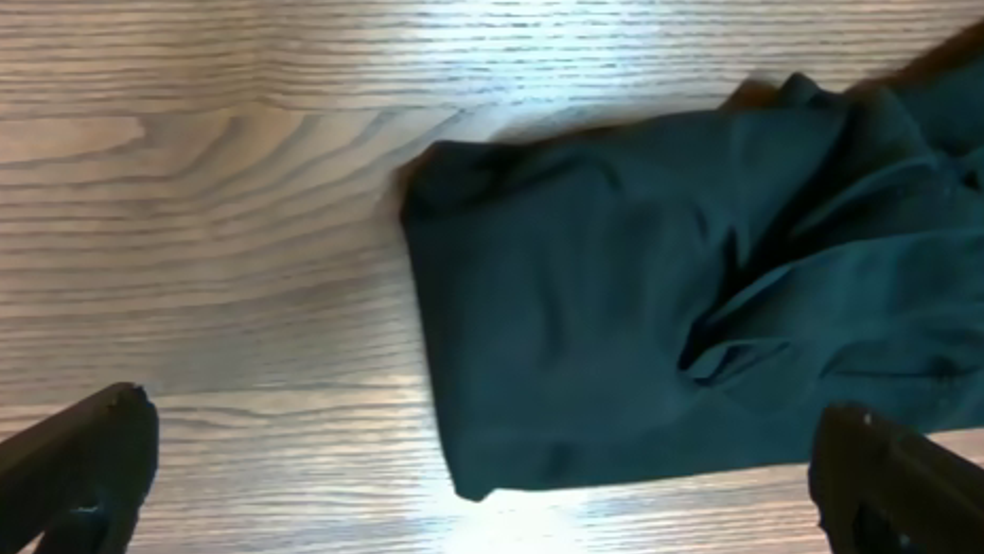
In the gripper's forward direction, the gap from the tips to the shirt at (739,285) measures 0.187 meters.
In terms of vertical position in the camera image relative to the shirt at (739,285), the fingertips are further down.
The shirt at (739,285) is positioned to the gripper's right.
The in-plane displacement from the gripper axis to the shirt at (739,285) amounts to 0.113 meters to the right and 0.106 meters down.
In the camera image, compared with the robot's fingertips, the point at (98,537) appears lower.
